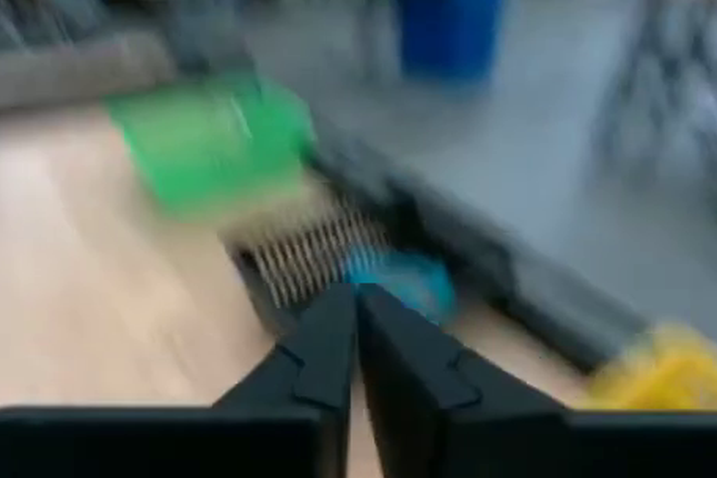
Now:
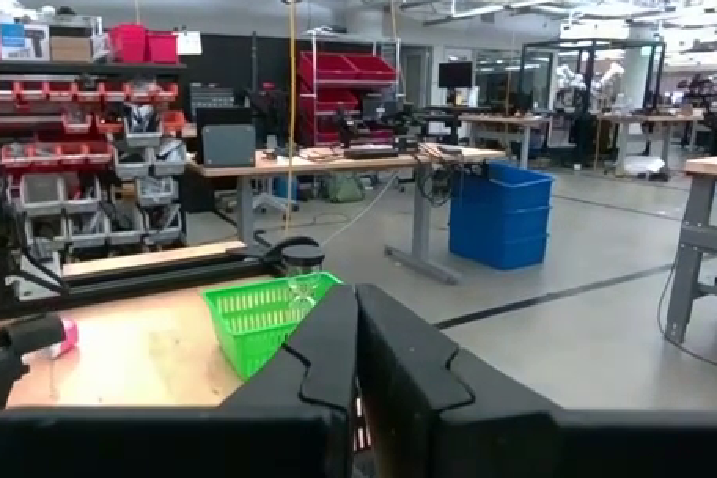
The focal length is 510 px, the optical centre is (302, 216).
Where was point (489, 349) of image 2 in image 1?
[429, 174]
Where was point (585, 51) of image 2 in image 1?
out of view
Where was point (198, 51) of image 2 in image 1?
out of view
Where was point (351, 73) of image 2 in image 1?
out of view
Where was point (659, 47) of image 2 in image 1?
out of view
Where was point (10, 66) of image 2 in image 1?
out of view
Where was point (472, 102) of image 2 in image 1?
out of view
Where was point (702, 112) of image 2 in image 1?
out of view
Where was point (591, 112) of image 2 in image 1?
out of view
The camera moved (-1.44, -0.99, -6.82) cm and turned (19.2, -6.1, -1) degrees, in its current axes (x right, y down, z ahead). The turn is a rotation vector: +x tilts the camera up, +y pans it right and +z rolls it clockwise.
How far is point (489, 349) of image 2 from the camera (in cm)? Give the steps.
Match in image 1: (429, 174)
Lens distortion: small
Without the rotation = (429, 174) rotated by (-19.2, 6.1, 1) degrees = (493, 352)
Parallax in x = 493 - 489 = 4 px, too small to triangulate
Depth ≈ 223.0 cm
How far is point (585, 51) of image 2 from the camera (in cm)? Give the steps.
Match in image 1: out of view, so can't triangulate
Depth ≈ 545.1 cm
